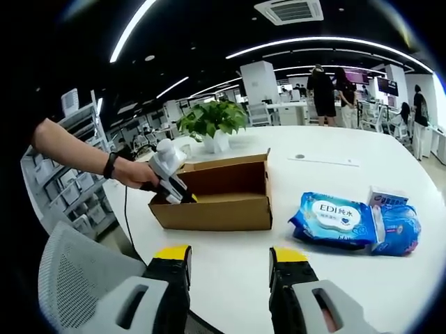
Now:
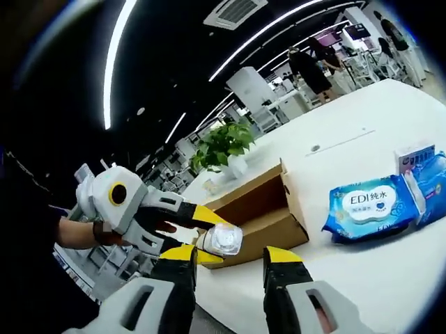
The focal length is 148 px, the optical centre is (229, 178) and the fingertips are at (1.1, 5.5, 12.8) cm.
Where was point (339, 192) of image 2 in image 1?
[311, 196]
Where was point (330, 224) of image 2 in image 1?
[298, 218]
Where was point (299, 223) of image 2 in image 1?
[269, 209]
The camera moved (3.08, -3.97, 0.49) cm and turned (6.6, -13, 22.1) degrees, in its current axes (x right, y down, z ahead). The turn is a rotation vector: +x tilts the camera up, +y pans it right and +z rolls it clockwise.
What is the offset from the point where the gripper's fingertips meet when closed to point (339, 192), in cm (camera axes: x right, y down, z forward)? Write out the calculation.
Same point in image 1: (311, 196)
Lens distortion: too large to triangulate
Depth by eye ≈ 23.0 cm
Right of the camera ≈ 21.4 cm
Down from the camera ≈ 2.7 cm
Offset = (right, down, depth) - fingertips = (21.4, 2.7, 23.0) - (1.1, 5.5, 12.8) = (20.3, -2.8, 10.2) cm
Would closing now pinch that exact spot? no
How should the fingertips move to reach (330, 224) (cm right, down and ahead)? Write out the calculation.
Same point in image 1: (298, 218)
Lens distortion: too large to triangulate
Depth by eye ≈ 18.7 cm
Right of the camera ≈ 16.1 cm
Down from the camera ≈ 7.4 cm
Offset = (right, down, depth) - fingertips = (16.1, 7.4, 18.7) - (1.1, 5.5, 12.8) = (15.0, 1.9, 5.9) cm
Would closing now pinch that exact spot? no
